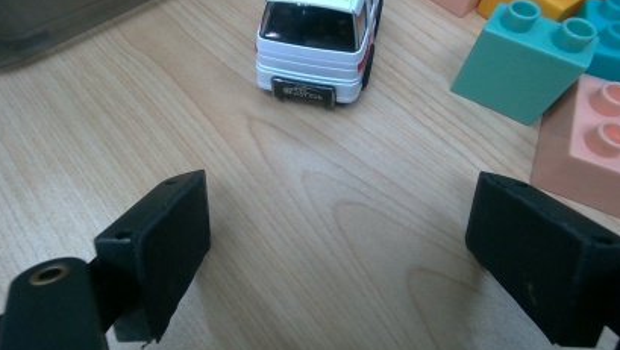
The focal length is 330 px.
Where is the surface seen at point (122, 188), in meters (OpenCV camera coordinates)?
(-0.063, 0.005, 0.109)

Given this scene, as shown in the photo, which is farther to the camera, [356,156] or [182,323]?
[356,156]

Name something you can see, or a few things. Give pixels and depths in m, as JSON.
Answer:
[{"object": "little white toy car", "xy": [319, 44], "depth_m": 0.104}]

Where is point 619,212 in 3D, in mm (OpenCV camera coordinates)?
(97, 12, 104)

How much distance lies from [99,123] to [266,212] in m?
0.074

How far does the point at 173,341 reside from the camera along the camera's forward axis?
3.45 inches

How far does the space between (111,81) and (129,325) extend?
107 mm

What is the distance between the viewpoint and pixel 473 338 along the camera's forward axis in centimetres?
8.9

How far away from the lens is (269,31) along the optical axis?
10.4 centimetres

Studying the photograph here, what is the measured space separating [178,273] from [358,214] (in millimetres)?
56

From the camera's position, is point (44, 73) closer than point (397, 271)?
No

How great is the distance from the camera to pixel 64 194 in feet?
0.352

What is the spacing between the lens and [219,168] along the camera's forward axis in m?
0.113

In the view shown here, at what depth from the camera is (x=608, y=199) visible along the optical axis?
0.332 ft

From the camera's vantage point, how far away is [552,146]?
10.7 cm

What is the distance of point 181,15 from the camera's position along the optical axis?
0.150m

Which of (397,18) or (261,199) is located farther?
(397,18)

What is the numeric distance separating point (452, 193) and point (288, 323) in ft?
0.217
